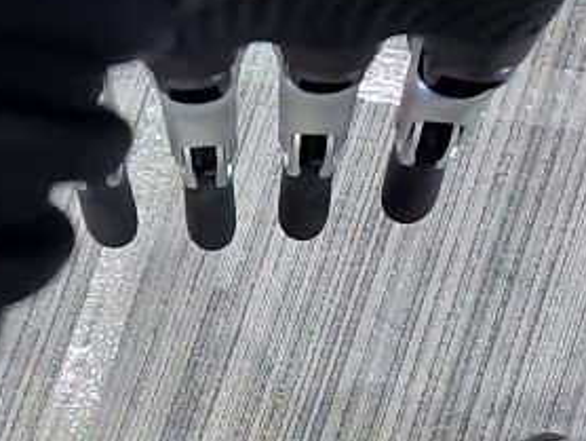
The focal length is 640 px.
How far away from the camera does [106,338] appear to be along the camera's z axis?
0.617 meters

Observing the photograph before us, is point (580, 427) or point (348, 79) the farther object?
point (580, 427)

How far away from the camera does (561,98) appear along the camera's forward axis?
634 millimetres

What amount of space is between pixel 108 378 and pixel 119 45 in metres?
0.591

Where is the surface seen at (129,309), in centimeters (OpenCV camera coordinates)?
(-16.4, 8.8, 62.4)

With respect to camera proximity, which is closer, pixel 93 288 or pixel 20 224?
pixel 20 224

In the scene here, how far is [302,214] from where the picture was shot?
0.608ft

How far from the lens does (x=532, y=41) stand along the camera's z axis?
112mm

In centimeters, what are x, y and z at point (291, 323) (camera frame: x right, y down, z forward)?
(-0.1, 9.6, 59.5)

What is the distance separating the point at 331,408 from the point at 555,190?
269 mm

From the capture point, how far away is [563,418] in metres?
0.546

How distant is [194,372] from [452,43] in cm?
52.6

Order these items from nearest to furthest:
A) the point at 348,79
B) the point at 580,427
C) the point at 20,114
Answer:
the point at 20,114 → the point at 348,79 → the point at 580,427

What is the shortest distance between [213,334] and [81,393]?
15.1 cm

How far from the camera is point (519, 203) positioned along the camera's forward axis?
1.994 ft

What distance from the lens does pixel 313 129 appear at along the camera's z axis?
0.153 meters

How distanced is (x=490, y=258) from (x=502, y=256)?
0.40 inches

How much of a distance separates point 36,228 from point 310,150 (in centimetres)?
10.6

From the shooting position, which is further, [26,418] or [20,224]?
[26,418]

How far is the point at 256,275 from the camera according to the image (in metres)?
0.615

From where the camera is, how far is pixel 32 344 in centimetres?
62.6

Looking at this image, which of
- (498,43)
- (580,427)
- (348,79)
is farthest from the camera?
(580,427)

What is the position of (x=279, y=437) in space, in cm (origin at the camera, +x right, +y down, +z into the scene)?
(-1.1, 19.7, 56.4)
